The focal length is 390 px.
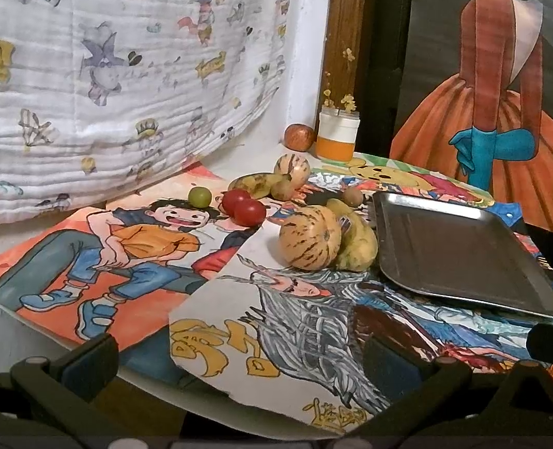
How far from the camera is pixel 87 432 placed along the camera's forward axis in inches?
2.26

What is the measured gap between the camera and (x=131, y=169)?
35.8cm

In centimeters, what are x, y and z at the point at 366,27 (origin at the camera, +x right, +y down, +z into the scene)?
(22.8, -47.9, 83.0)

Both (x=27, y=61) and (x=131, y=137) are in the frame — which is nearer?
(x=27, y=61)

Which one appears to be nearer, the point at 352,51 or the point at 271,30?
the point at 271,30

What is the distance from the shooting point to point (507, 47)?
0.815 metres

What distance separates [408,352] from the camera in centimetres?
11.1

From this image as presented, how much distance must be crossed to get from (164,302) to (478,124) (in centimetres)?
97.7

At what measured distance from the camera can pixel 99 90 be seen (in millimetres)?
296

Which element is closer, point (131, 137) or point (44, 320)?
point (44, 320)

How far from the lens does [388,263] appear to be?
0.334 metres

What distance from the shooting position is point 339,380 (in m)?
0.185

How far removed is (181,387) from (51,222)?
0.222 meters

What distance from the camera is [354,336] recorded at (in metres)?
0.231

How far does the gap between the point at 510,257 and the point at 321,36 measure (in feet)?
2.052

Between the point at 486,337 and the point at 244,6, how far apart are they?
0.493 m

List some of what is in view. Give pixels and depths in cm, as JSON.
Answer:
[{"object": "green grape", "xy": [199, 195], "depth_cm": 41.9}, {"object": "yellow banana", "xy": [358, 243], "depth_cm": 33.0}, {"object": "tabletop", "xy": [154, 383], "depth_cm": 17.7}]

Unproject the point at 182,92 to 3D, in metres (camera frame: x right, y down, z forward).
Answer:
(-0.104, -0.151, 0.408)
